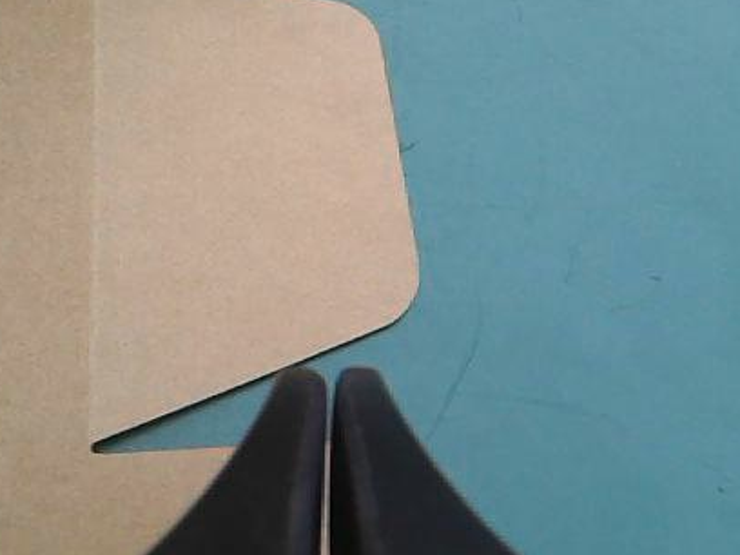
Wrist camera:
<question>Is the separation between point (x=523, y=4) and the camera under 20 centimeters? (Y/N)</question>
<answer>N</answer>
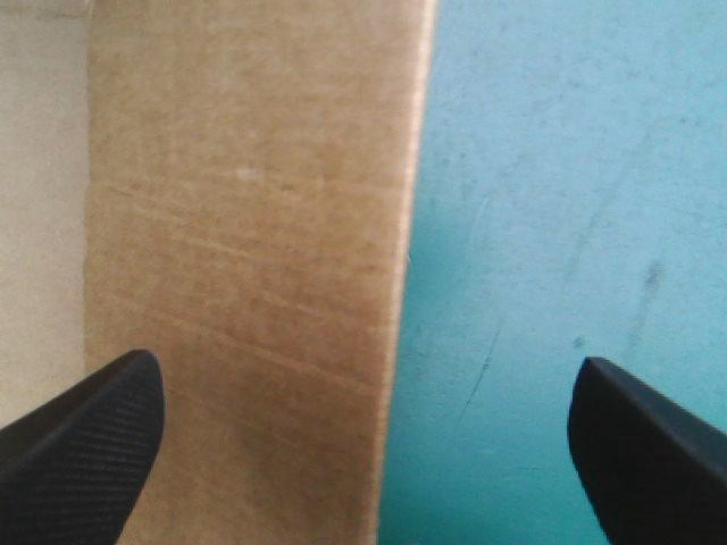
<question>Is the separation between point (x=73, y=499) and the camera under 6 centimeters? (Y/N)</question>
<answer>N</answer>
